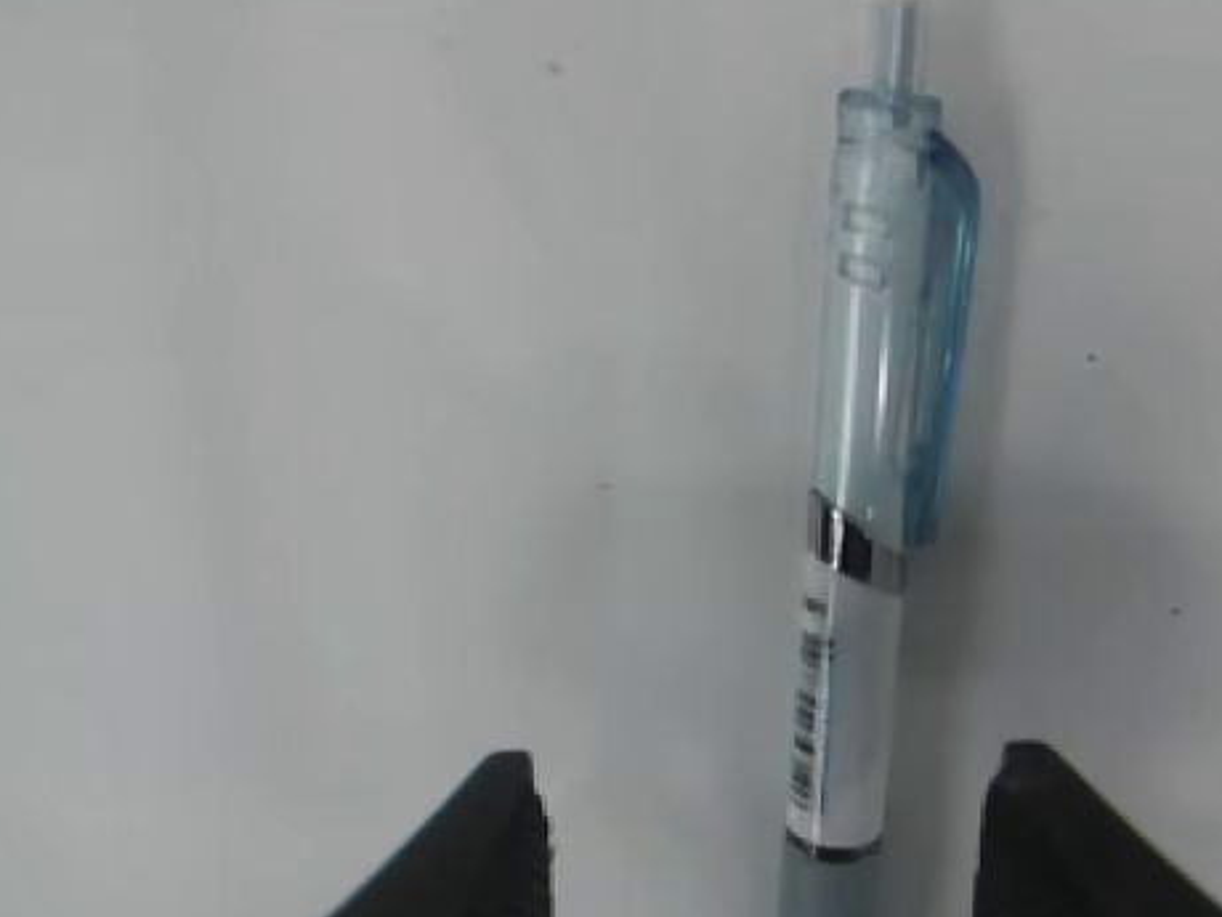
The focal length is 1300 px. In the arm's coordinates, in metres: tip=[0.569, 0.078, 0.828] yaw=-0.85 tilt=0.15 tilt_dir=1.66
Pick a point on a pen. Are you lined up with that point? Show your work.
Pen: pixel (904, 190)
Spot straight below the gripper: (782, 649)
Error right in the image ≈ 0.012 m
Error up in the image ≈ 0.050 m
Image right, in the arm's axes = (cos(yaw), sin(yaw)) = (cos(-0.85), sin(-0.85)) = (0.660, -0.751)
Image up, in the arm's axes = (-sin(yaw), cos(yaw)) = (0.751, 0.660)
Move = error right * image right + error up * image up = 0.012 * (0.660, -0.751) + 0.050 * (0.751, 0.660) = (0.045, 0.024) m
Target = tip + move = (0.569, 0.078) + (0.045, 0.024) = (0.614, 0.102) m
Length of the move = sqrt(0.045^2 + 0.024^2) = 0.051 m
Lined up (within 0.02 m)? 0.051 >= 0.02, so no
